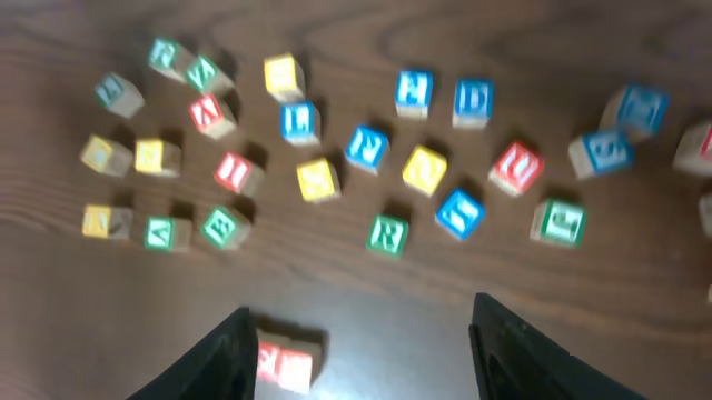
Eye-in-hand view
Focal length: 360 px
Is the gripper's right side, from the camera's view, the side facing the light-wood cube at column 157, row 153?
no
If a tag for the gripper must sit beside it facing away from the light-wood cube at column 157, row 153, should it go on the gripper's right or left side?
right
